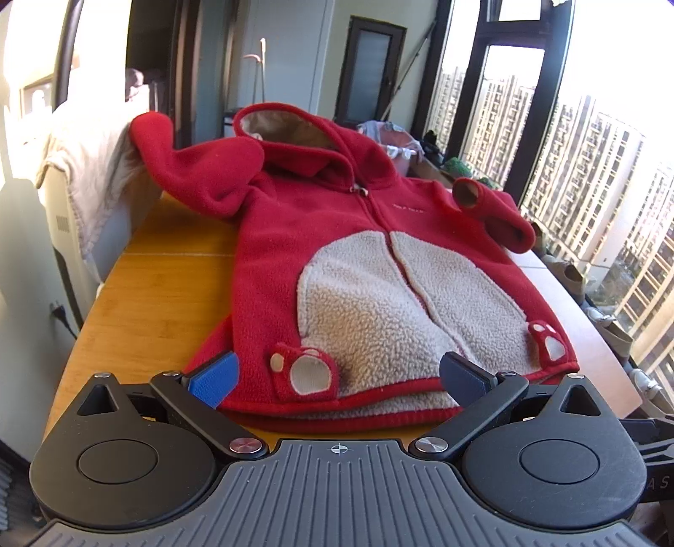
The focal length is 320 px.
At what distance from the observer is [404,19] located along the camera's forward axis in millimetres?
1875

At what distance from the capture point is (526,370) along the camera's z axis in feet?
0.749

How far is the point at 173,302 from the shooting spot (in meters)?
0.254

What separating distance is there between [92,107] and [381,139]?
2.311m

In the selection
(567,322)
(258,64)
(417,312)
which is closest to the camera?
(417,312)

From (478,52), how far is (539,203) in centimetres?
110.4

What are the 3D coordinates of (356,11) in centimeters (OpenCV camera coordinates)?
(14.9, -211.1, 183.3)

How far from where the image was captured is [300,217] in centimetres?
34.6

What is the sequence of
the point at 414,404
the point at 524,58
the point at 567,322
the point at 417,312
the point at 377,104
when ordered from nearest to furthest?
the point at 414,404, the point at 417,312, the point at 567,322, the point at 524,58, the point at 377,104

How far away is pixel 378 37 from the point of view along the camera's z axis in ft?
6.529

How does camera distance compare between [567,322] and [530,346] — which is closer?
[530,346]

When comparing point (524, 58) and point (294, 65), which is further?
point (294, 65)

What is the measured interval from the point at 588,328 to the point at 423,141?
7.606ft

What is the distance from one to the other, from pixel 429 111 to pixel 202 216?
2.477 meters

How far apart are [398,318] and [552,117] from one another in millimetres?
1455

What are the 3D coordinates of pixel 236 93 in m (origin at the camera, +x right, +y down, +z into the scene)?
(-0.817, -1.483, 2.134)

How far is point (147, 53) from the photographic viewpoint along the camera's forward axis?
1.340 meters

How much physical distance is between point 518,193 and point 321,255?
54.68 inches

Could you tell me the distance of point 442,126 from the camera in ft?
6.841

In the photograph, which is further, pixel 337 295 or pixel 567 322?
pixel 567 322

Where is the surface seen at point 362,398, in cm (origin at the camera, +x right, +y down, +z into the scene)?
(1.5, 7.2, 17.6)

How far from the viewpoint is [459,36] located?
1.698 m

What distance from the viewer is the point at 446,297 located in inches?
10.86
